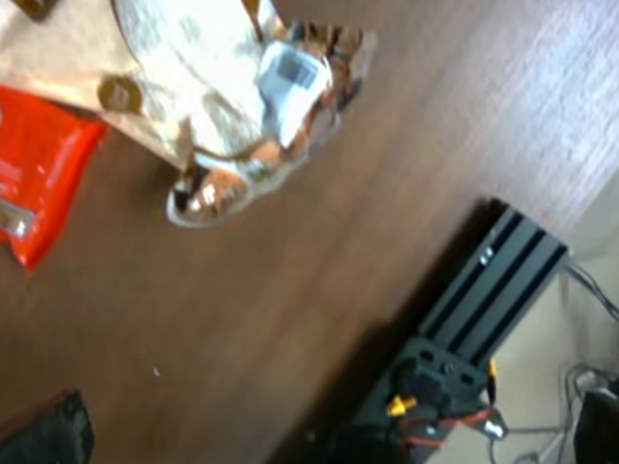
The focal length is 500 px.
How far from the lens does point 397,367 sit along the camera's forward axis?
12.77 inches

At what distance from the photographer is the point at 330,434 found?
36.6 cm

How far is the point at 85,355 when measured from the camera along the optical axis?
0.337 m

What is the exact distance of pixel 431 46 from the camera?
298 mm

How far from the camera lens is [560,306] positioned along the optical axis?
1.147 meters

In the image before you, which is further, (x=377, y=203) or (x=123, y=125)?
(x=377, y=203)

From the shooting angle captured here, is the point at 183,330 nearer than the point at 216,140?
No

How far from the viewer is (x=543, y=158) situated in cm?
32.1

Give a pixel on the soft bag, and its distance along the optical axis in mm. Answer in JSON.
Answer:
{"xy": [203, 54], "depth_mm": 273}

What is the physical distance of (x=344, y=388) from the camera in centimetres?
35.7

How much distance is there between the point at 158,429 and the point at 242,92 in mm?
242

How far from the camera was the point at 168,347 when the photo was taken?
1.114ft

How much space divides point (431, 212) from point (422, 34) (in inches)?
4.40

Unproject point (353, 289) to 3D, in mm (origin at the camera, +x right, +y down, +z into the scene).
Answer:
(31, 40, 337)

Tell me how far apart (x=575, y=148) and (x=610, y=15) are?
0.274 feet

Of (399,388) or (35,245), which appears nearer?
(35,245)

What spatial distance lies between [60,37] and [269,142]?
0.387 feet

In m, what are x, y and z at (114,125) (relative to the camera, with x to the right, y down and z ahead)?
(-0.112, -0.062, 0.292)
